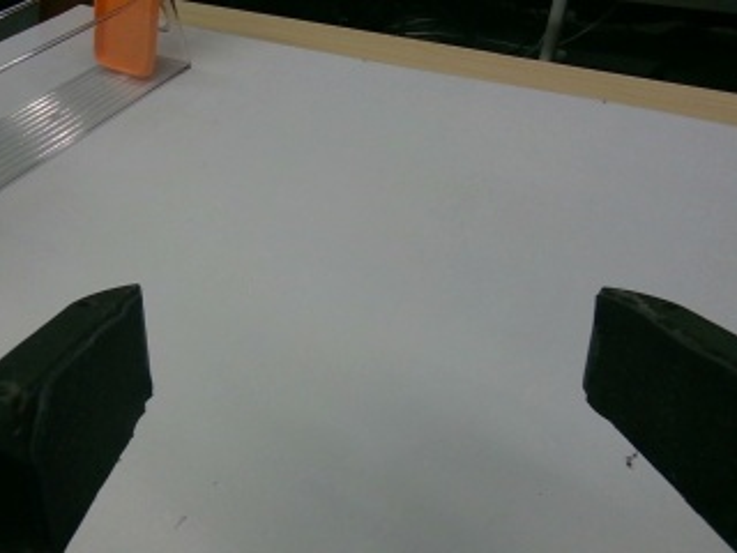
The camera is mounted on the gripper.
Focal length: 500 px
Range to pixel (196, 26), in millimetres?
562 millimetres.

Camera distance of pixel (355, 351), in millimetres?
248 millimetres.

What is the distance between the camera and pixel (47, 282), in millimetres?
282 millimetres.

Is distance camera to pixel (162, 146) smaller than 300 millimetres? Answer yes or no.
No.

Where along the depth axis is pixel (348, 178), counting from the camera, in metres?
0.338 metres.

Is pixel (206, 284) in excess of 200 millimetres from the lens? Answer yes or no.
Yes.

